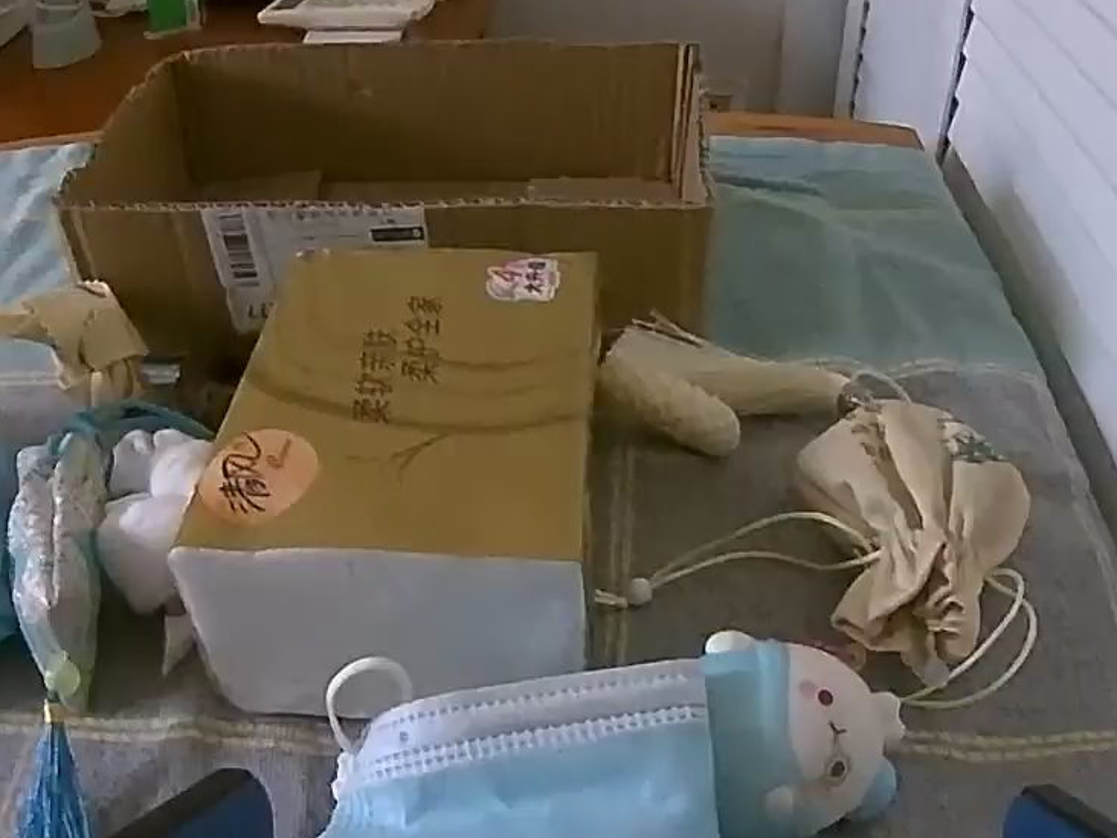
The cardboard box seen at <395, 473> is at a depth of 0.263 m.
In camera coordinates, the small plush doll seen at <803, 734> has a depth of 0.237 m.
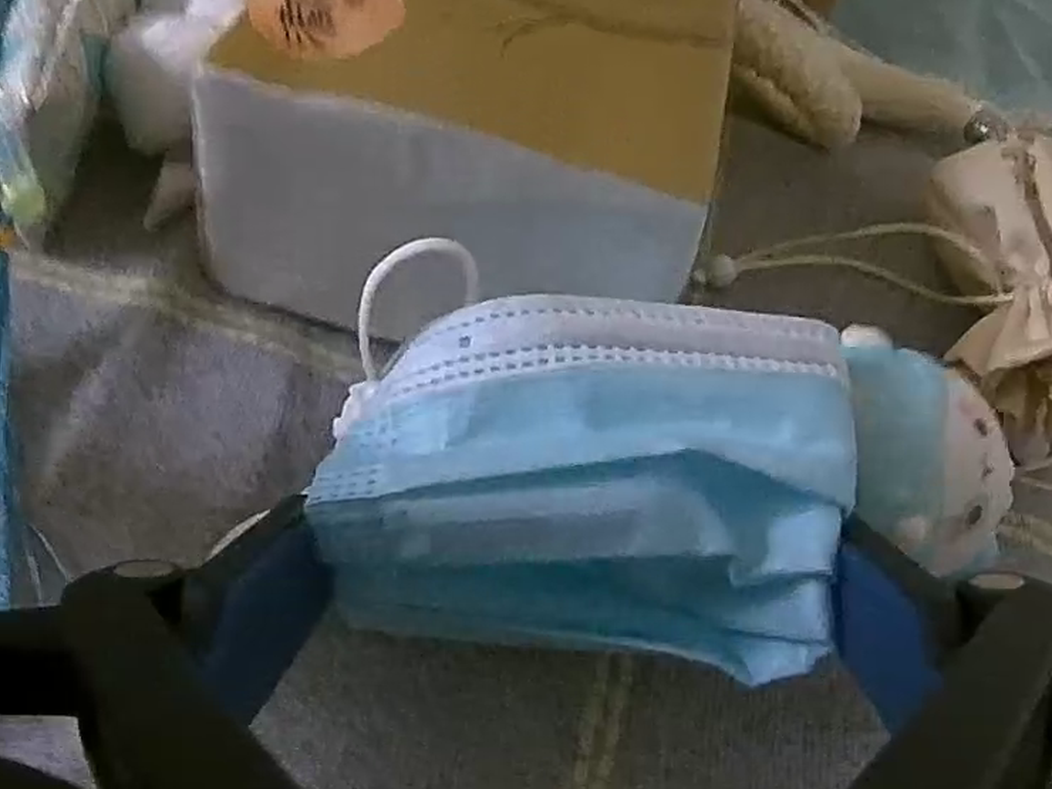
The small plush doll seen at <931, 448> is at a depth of 0.174 m.
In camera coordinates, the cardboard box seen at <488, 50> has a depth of 0.194 m.
